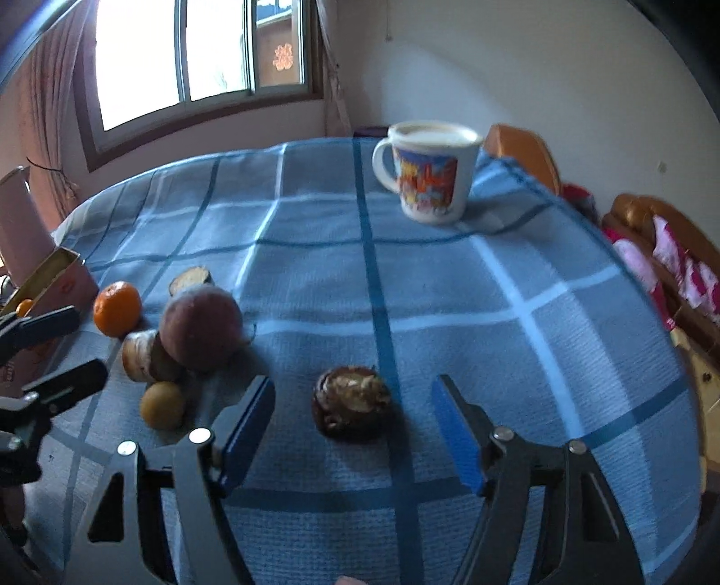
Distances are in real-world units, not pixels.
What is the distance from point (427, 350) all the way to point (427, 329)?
17mm

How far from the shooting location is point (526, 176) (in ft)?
0.88

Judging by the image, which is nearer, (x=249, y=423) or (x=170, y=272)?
(x=249, y=423)

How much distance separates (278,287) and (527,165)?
1125 millimetres

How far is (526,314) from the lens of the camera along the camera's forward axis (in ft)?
0.55

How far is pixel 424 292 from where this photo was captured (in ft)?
0.65

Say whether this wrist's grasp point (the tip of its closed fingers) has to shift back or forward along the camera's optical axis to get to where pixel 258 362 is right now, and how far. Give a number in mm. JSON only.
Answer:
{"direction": "forward", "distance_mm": 26}

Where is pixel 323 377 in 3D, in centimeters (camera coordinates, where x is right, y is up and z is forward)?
(-1.4, -3.3, 13.0)

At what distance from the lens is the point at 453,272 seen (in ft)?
0.70

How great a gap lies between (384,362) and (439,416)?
5.9cm

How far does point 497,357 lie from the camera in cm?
15.3

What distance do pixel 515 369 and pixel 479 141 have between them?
0.21m

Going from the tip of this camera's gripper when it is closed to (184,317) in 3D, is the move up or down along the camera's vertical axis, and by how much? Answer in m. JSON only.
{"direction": "up", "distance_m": 0.031}

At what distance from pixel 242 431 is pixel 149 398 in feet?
0.26

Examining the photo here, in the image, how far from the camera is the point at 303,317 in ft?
0.60

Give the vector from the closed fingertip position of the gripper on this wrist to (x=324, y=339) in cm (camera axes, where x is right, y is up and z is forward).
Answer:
(-1.8, 1.7, 4.0)

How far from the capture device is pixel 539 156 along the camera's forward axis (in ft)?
2.68

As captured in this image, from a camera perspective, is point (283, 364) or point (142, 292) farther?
point (142, 292)

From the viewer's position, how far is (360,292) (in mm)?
201

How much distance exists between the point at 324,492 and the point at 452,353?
10.8 centimetres

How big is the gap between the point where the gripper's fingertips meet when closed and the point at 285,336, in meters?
0.06

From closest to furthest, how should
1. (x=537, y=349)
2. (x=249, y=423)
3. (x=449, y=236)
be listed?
(x=249, y=423) → (x=537, y=349) → (x=449, y=236)

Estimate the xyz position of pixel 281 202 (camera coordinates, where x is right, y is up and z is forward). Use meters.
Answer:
(-0.086, 0.129, 0.313)

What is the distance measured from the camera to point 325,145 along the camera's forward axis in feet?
1.09

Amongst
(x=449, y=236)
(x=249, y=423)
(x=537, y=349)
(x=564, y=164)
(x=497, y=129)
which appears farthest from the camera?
(x=564, y=164)

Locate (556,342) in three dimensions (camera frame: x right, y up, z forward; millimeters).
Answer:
(134, -23, 143)

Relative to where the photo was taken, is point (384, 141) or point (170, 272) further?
point (384, 141)
